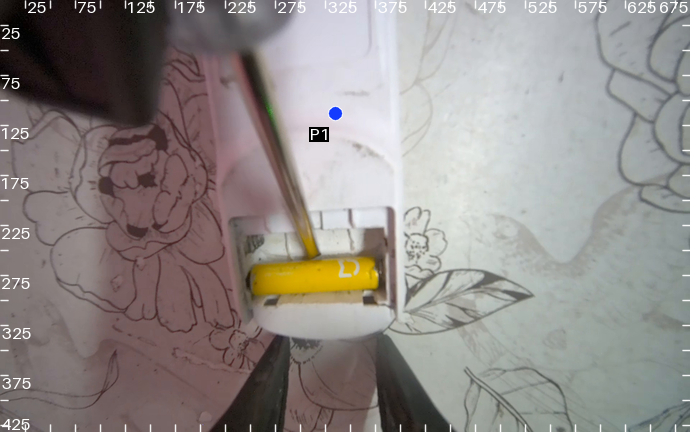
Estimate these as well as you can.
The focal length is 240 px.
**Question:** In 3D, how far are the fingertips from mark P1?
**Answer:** Approximately 8.1 cm

